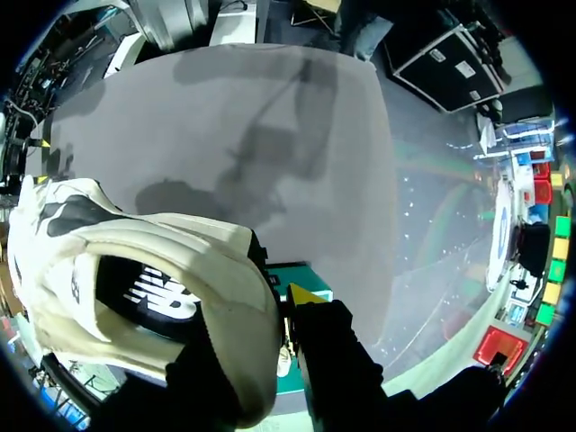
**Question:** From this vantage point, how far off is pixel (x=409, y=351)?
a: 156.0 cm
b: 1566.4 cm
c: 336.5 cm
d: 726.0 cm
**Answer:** a

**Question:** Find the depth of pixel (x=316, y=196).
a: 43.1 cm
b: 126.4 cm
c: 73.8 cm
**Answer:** a

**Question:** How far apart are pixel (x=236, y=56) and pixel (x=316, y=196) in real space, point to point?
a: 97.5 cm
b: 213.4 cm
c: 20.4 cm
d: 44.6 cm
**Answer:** d

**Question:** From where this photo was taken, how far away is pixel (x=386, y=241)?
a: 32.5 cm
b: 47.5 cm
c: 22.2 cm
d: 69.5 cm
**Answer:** b

